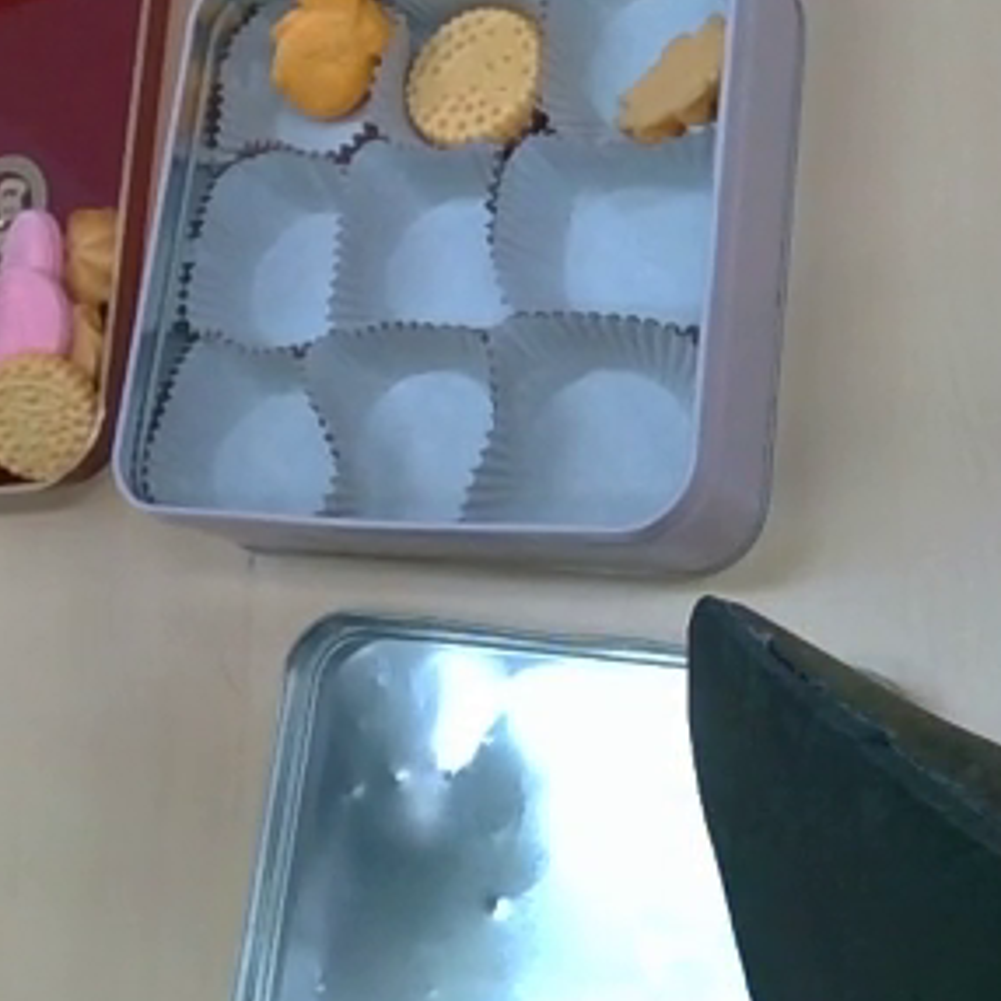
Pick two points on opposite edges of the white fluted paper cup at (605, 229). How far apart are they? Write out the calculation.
Real span ≈ 4.8 cm
Opposite edges: (605, 145), (605, 313)
Apparent span = 313 - 145 = 168 px
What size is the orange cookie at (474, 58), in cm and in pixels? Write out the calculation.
Real span ≈ 4.1 cm
Opposite edges: (474, 12), (474, 141)
Apparent span = 141 - 12 = 129 px
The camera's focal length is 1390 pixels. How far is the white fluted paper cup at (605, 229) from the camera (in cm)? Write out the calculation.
Depth = focal length × real span / apparent span = 1390 × 4.8 / 168 = 39.7 cm
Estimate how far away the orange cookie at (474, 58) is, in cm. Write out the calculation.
Depth = focal length × real span / apparent span = 1390 × 4.1 / 129 = 44.2 cm
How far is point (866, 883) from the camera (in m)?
0.099
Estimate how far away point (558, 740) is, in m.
0.382
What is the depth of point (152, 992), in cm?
43.2
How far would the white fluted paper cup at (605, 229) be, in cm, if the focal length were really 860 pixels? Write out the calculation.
Depth = focal length × real span / apparent span = 860 × 4.8 / 168 = 24.6 cm
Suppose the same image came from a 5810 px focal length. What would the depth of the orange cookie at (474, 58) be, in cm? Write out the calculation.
Depth = focal length × real span / apparent span = 5810 × 4.1 / 129 = 184.7 cm
